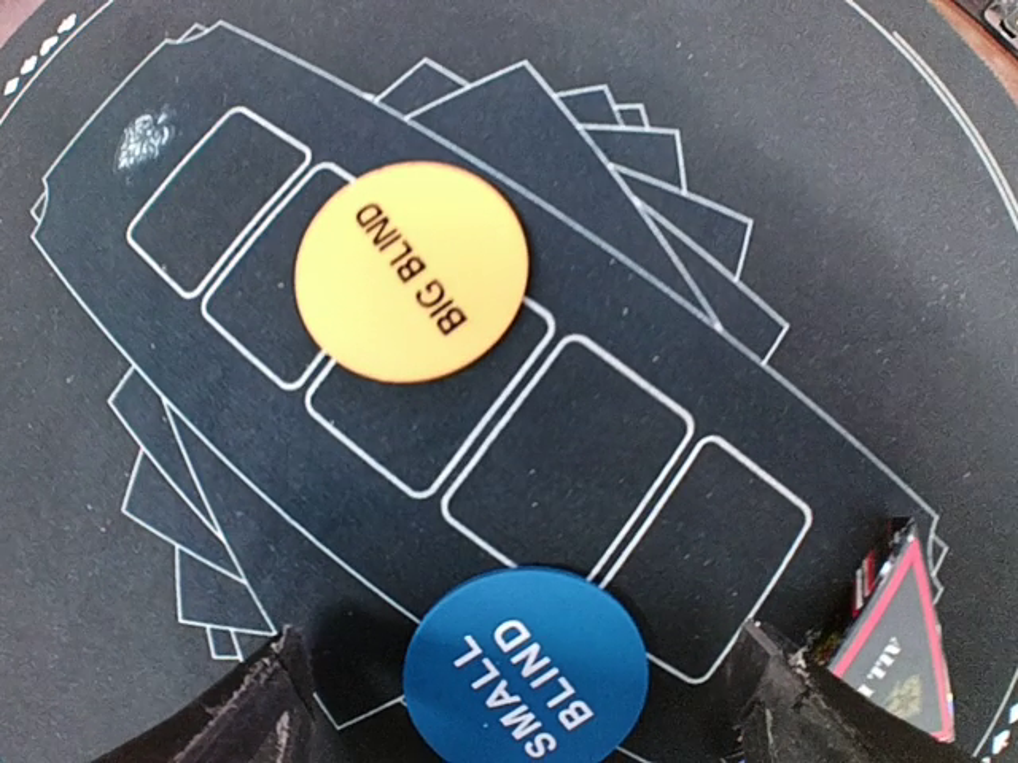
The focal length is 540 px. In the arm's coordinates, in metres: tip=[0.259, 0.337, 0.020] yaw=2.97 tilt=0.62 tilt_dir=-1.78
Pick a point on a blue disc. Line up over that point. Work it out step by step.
Blue disc: pixel (528, 668)
Where the gripper would land: (525, 661)
Error right in the image ~ 0.000 m
Error up in the image ~ -0.001 m
Image right, in the arm's axes = (cos(yaw), sin(yaw)) = (cos(2.97), sin(2.97)) = (-0.985, 0.171)
Image up, in the arm's axes = (-sin(yaw), cos(yaw)) = (-0.171, -0.985)
Move = error right * image right + error up * image up = 0.000 * (-0.985, 0.171) + (-0.001) * (-0.171, -0.985) = (0.000, 0.001) m
Target = tip + move = (0.259, 0.337) + (0.000, 0.001) = (0.259, 0.338) m
Length of the move = sqrt(0.000**2 + 0.001**2) = 0.001 m
Already lined up (within 0.02 m)? 0.001 < 0.02, so yes
